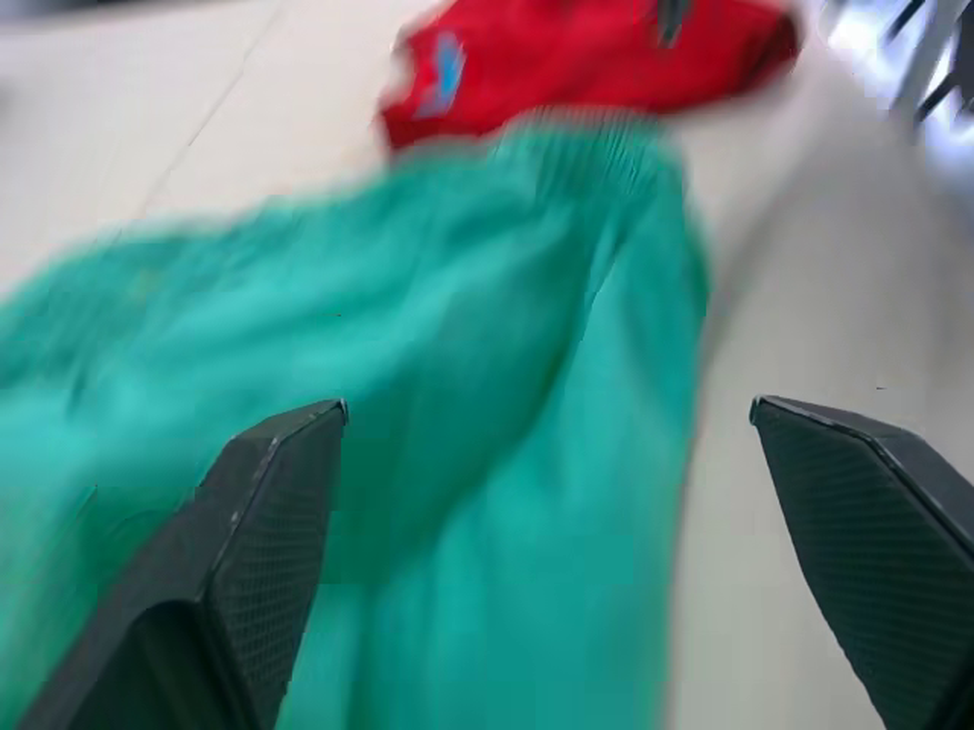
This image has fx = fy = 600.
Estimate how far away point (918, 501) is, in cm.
6.5
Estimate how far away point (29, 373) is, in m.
0.25
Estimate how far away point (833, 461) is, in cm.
7.9
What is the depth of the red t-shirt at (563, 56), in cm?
32.0
